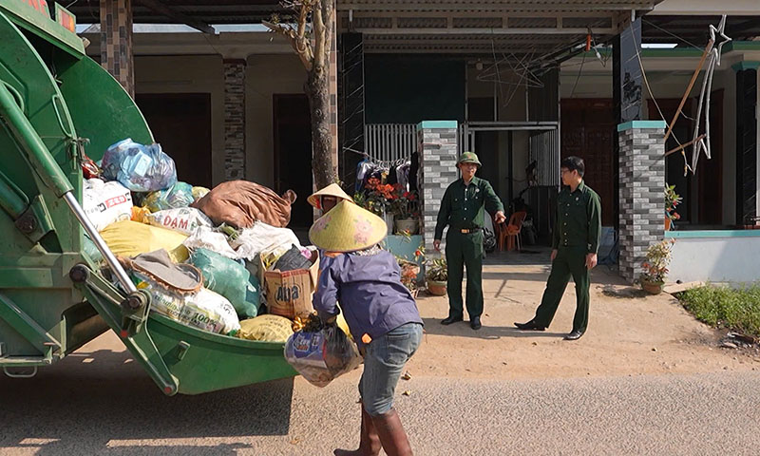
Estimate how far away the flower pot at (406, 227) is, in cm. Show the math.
Opposite edges: (394, 226), (418, 226)
True span ≈ 29.5 cm
Span in the image = 418 - 394 = 24 px
Focal length ≈ 640 px
Depth = focal length · true span / span in the image = 640 · 29.5 / 24 = 786.7 cm
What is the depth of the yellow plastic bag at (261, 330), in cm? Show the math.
Opposite edges: (240, 326), (293, 330)
True span ≈ 32.3 cm
Span in the image = √((293 - 240)² + (330 - 326)²) = 53 px
Depth = focal length · true span / span in the image = 640 · 32.3 / 53 = 390.0 cm
